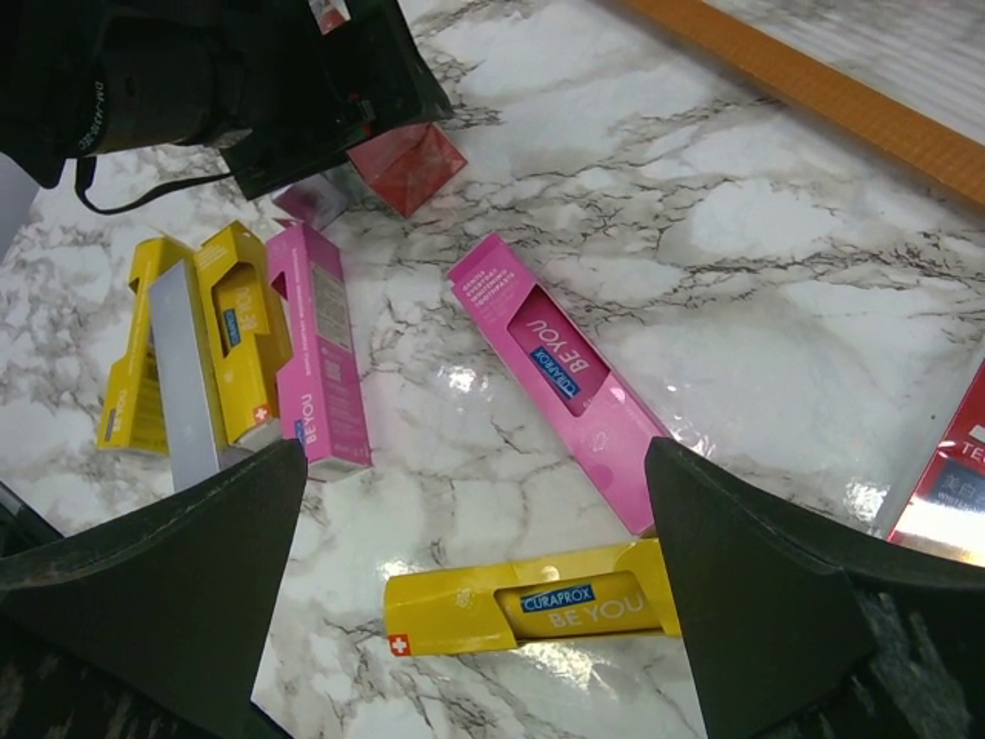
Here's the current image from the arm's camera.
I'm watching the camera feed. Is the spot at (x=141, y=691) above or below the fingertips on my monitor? below
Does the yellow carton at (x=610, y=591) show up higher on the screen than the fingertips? no
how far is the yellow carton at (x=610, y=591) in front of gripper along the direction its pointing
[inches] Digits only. 0.3
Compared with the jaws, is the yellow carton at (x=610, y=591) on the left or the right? right
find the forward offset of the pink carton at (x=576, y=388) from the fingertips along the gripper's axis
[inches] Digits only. 3.6
